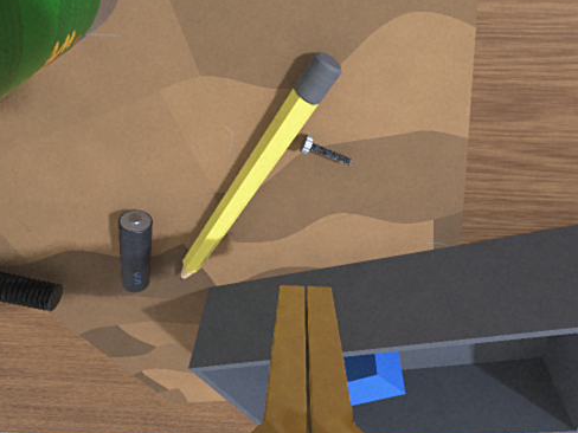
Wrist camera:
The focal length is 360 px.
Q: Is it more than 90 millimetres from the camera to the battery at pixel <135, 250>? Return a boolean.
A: true
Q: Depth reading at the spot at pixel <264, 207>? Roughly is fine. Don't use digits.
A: one hundred sixty-three millimetres
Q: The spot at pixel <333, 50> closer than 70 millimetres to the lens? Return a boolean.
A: false
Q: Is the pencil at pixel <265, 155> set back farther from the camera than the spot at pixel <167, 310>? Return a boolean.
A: false
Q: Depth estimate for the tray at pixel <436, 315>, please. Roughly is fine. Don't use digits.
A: one hundred fifty-three millimetres
